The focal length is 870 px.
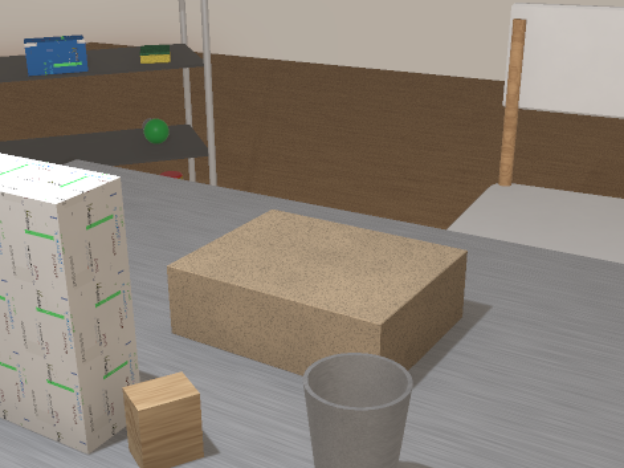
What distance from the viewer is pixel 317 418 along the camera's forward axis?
534mm

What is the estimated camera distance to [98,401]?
622mm

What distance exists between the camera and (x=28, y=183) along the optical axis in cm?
58.7

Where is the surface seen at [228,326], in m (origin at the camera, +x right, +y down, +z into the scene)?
(-0.073, 0.081, 0.754)

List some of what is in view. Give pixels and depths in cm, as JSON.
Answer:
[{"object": "box", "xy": [317, 292], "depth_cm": 71.9}, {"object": "block", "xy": [163, 422], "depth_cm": 59.5}, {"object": "cup", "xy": [357, 434], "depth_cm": 52.4}]

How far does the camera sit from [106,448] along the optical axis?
2.069 ft

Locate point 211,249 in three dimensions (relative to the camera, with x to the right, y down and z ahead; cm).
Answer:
(-9.4, 1.5, 80.3)

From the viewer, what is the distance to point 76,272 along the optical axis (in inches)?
22.74

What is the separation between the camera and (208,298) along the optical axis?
0.756m

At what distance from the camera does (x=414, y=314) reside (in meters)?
0.721

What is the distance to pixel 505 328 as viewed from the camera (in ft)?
2.652
